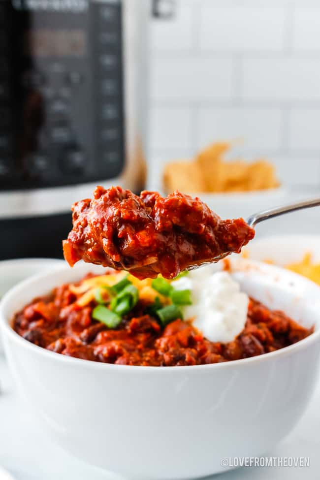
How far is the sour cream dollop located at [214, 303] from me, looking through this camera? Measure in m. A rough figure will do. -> 0.41 m
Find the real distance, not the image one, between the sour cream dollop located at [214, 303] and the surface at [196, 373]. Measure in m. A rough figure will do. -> 0.06 m
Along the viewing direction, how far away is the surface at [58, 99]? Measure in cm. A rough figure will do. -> 56 cm
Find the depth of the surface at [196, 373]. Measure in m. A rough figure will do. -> 0.35 m
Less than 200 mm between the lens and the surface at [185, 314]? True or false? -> false
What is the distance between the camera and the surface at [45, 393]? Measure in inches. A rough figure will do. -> 15 in
